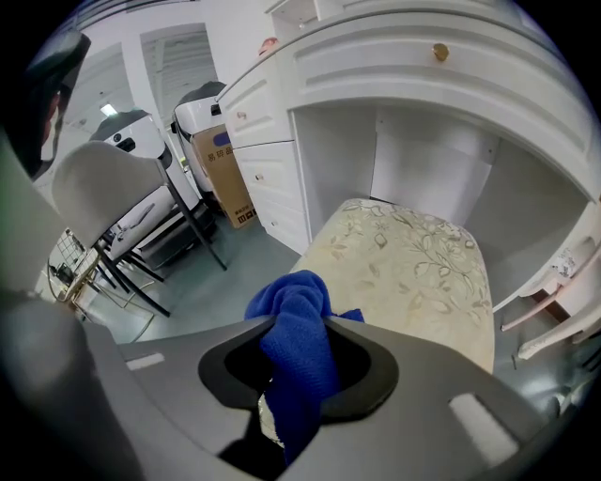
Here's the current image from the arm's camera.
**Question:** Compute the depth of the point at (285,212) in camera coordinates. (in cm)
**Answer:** Depth: 53.7 centimetres.

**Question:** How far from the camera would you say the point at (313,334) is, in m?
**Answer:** Roughly 0.075 metres from the viewpoint.

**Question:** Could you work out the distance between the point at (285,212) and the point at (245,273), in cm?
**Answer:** Best guess: 38.3 centimetres.

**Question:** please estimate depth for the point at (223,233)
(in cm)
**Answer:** Around 96.6 centimetres.

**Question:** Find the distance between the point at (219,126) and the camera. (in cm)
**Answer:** I'd estimate 59.1 centimetres.

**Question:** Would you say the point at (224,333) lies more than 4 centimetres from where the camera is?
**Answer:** Yes

